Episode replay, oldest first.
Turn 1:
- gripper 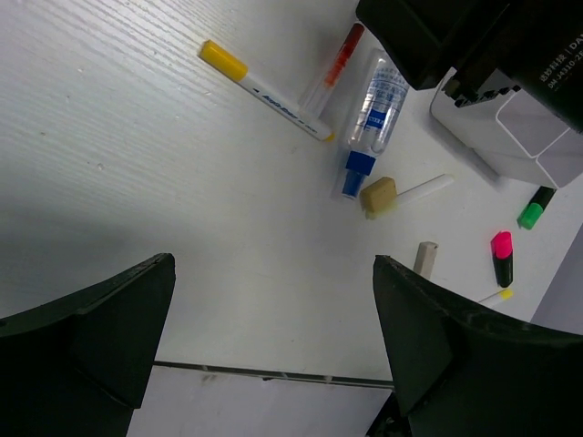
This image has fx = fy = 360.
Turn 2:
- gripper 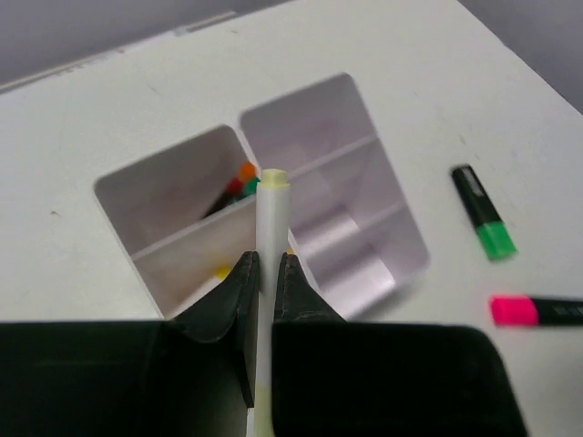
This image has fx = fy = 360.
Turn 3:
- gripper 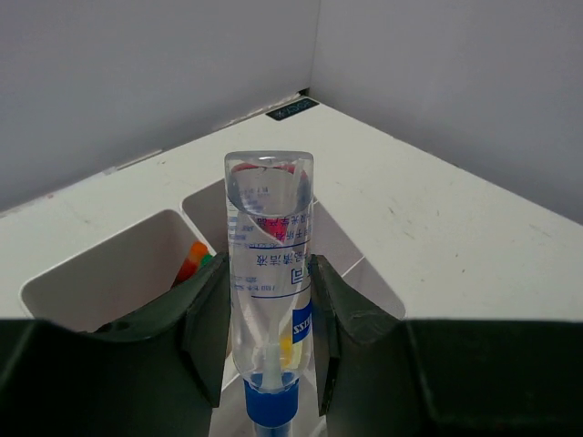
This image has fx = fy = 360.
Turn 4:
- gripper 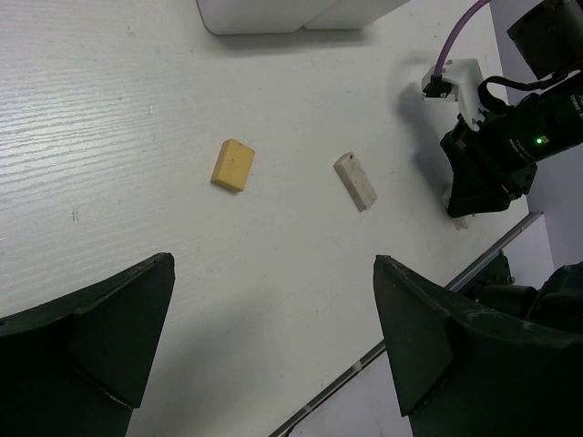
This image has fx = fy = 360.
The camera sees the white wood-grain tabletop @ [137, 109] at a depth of 0.228 m.
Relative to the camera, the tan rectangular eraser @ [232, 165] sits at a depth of 0.254 m.
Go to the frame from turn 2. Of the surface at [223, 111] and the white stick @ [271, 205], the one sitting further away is the surface at [223, 111].
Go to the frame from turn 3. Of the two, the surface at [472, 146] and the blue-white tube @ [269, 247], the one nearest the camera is the blue-white tube @ [269, 247].
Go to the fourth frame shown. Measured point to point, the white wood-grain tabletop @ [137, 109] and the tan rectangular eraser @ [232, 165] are 0.070 m apart.
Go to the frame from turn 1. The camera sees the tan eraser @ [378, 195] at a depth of 0.342 m.
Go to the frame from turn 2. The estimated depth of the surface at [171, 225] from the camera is 0.281 m.
